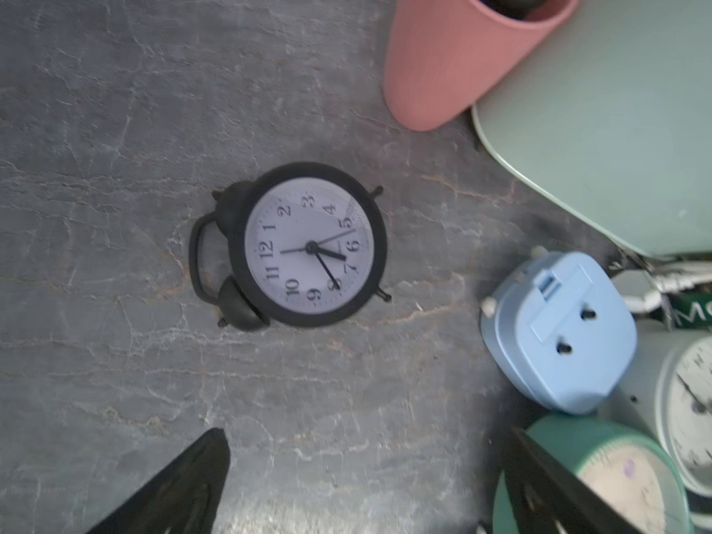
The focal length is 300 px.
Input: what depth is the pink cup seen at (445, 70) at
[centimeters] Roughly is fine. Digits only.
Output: 16
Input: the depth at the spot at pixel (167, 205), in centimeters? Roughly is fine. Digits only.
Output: 19
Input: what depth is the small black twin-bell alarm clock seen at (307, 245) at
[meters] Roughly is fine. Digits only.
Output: 0.18
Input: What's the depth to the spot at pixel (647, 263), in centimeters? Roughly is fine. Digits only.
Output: 24
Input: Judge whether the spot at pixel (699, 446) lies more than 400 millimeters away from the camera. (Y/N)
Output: N
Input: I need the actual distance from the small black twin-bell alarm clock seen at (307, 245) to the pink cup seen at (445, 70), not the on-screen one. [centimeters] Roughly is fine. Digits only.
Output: 12
